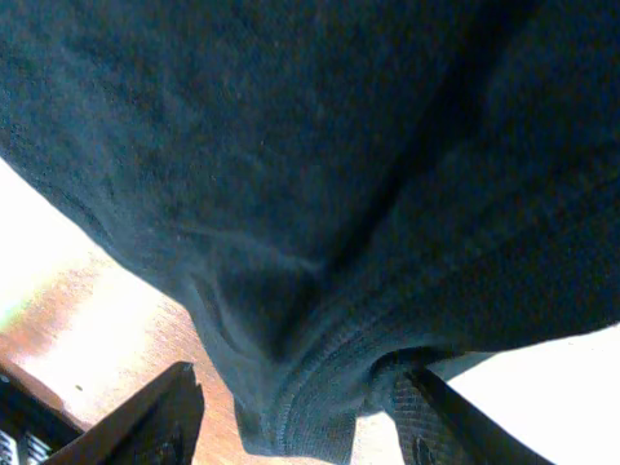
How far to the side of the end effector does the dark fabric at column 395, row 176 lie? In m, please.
Right by 0.019 metres.
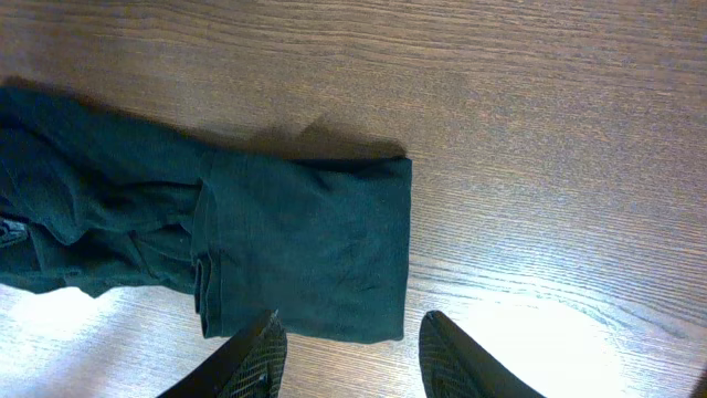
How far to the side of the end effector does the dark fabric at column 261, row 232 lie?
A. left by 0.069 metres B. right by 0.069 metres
A
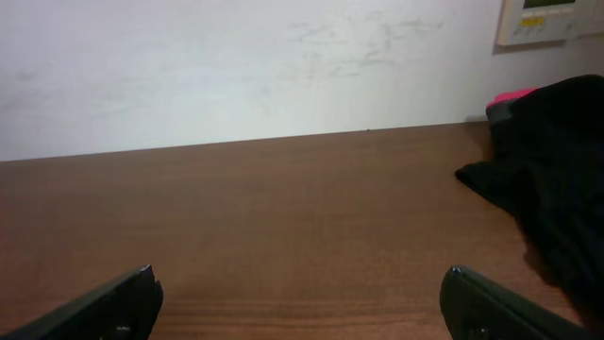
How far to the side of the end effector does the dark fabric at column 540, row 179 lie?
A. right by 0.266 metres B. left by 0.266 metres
A
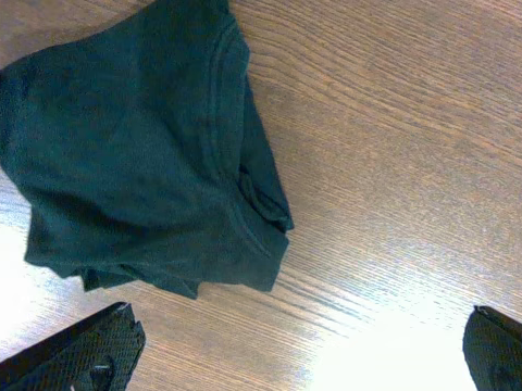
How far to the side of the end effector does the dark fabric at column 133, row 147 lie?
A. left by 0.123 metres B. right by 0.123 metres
A
